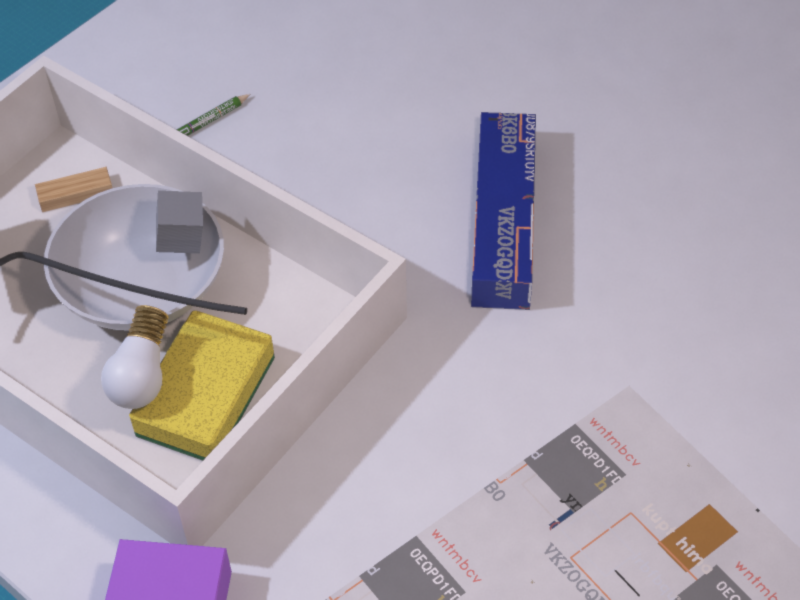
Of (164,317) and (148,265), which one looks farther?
(148,265)

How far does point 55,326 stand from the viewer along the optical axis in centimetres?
116.9

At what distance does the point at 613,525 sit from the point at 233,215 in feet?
1.32

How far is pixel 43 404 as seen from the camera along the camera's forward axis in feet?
3.41

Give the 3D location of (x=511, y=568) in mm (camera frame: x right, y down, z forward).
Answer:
(79, 189, 1039)

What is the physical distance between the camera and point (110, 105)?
3.995 ft

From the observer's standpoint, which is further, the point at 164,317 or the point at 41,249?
the point at 41,249

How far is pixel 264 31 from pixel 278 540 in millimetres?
530

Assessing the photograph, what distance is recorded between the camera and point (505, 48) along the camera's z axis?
4.443 ft

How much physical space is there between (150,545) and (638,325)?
16.42 inches

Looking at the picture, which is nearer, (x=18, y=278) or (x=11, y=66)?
(x=18, y=278)

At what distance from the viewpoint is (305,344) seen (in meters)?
1.16

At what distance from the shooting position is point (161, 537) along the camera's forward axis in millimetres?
1059

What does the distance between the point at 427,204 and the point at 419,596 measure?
0.36m

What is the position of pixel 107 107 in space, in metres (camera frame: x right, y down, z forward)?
(-0.243, -0.160, 1.223)

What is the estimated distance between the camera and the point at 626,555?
1044 mm

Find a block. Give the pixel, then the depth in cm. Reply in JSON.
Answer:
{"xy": [179, 222], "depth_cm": 114.5}

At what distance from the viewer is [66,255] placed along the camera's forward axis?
1181mm
